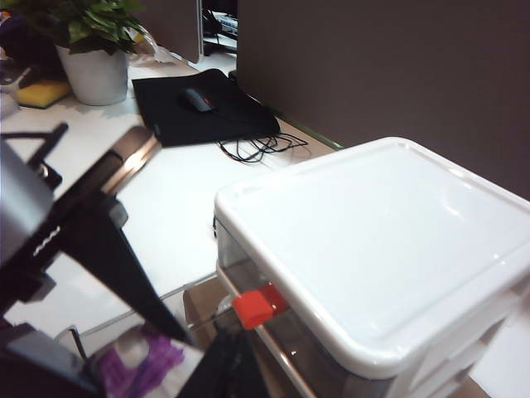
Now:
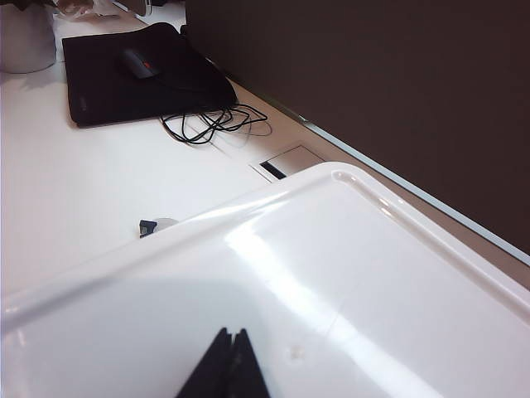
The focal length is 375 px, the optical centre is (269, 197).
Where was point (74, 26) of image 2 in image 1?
[137, 70]
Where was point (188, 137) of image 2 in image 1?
[242, 157]
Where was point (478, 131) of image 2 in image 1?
[489, 147]
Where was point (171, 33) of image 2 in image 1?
[223, 77]
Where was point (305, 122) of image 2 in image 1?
[337, 147]
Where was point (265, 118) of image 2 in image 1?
[305, 143]
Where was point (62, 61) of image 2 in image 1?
[133, 97]
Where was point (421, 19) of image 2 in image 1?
[440, 61]
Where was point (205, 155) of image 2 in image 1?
[258, 171]
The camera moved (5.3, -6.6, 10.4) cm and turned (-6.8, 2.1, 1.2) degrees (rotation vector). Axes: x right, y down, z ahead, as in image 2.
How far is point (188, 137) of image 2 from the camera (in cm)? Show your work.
Same point in image 1: (242, 157)
Lens distortion: small
Corrected for the turn = (242, 157) rotated by (6.8, -2.1, -1.2) degrees = (226, 112)
Shift in x = 226 - 188 = 38 px
Pixels from centre = 226 - 269 = -43 px
Depth = (focal length × move right - pixels from centre × move ahead) / shift = (375 × 5.3 - (-43) × 10.4) / 38 = (1987.5 - (-447.2)) / 38 = 2434.7 / 38 = 64.1 cm
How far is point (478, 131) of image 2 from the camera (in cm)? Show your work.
Same point in image 1: (489, 147)
Lens distortion: small
Corrected for the turn = (489, 147) rotated by (6.8, -2.1, -1.2) degrees = (474, 98)
Shift in y = 98 - 131 = -33 px
Pixels from centre = 98 - 197 = -99 px
Depth = (focal length × move down - pixels from centre × move ahead) / shift = (375 × (-6.6) - (-99) × 10.4) / (-33) = (-2475 - (-1029.6)) / (-33) = -1445.4 / (-33) = 43.8 cm
